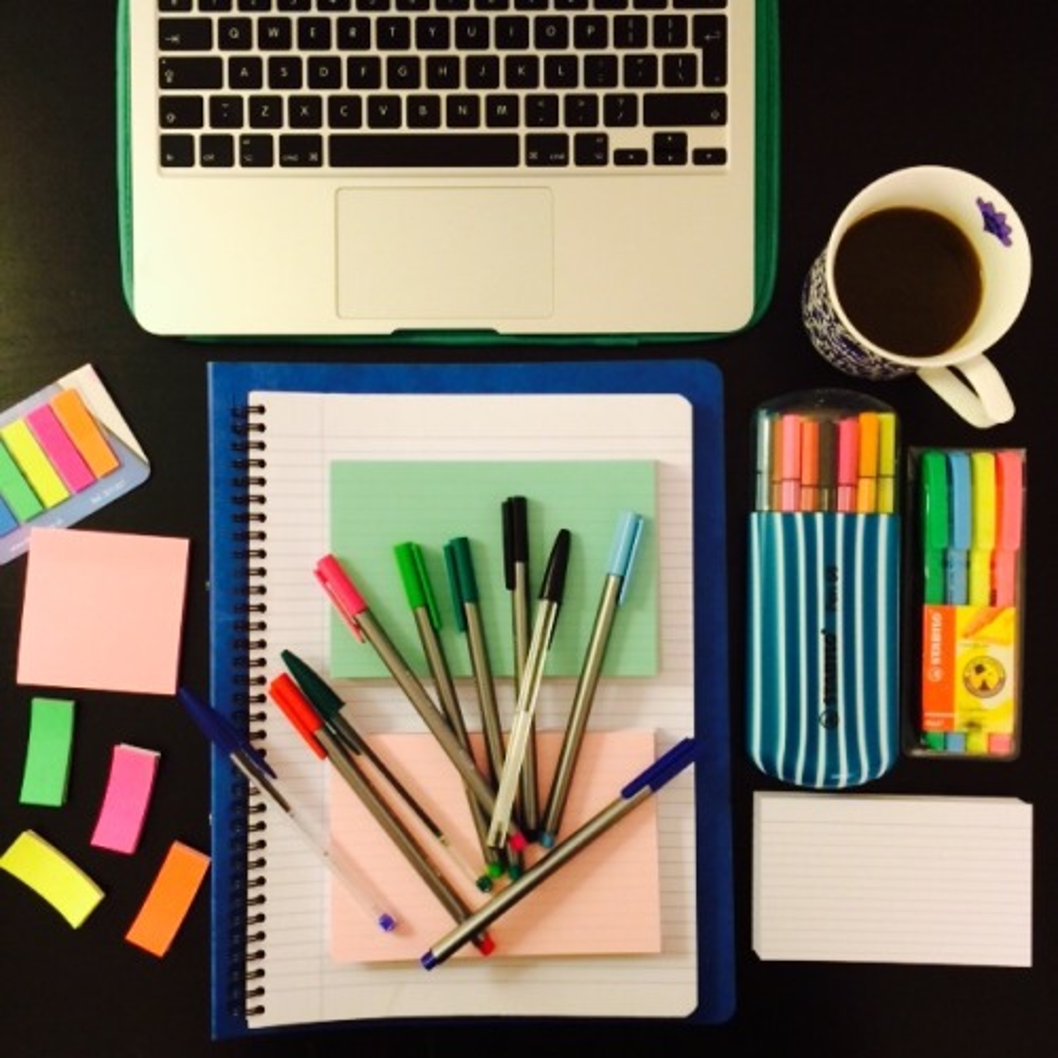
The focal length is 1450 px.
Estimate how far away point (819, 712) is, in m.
0.675
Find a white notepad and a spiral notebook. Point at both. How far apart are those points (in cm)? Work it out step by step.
White notepad: at (388, 709), depth: about 68.3 cm
Spiral notebook: at (299, 616), depth: about 68.4 cm
Offset across the image: about 6.1 cm
Depth offset = 68.4 - 68.3 = 0.1 cm
Distance = sqrt(offset across the image^2 + depth offset^2) = sqrt(6.1^2 + 0.1^2) = 6.1 cm
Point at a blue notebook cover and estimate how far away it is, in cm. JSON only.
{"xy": [240, 614], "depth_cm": 68.4}
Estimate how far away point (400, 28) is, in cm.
66.1
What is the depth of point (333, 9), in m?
0.660
